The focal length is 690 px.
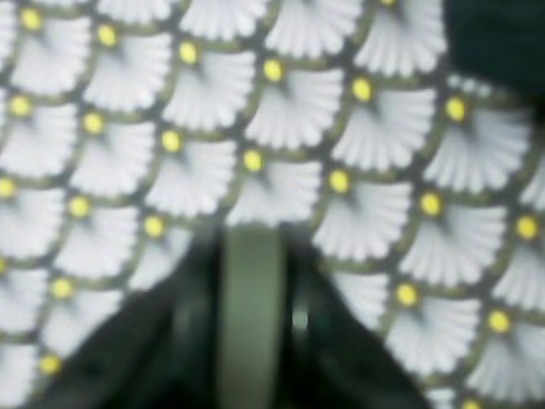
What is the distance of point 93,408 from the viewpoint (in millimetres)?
74

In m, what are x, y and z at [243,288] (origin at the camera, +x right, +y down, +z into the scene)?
(-0.004, 0.012, 0.097)

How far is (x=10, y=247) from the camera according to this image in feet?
0.78

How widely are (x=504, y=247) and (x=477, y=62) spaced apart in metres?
0.05

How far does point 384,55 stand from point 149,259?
0.10 meters

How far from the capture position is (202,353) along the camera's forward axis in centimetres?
9.3

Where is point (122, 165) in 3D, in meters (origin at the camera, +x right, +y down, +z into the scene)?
(-0.049, -0.012, 0.228)

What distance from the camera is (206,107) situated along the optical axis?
0.728ft

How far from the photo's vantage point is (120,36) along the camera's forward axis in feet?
0.75

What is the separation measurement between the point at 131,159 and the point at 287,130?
0.05m

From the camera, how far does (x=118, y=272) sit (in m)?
0.23

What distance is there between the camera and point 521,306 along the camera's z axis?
197 millimetres

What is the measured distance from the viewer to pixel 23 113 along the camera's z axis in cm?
23.7

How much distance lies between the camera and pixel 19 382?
236 millimetres

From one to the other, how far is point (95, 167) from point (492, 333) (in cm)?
13.5

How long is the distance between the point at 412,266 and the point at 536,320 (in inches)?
1.48

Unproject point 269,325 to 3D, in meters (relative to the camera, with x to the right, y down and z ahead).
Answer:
(0.000, 0.017, 0.095)

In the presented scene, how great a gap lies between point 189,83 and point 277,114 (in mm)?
30
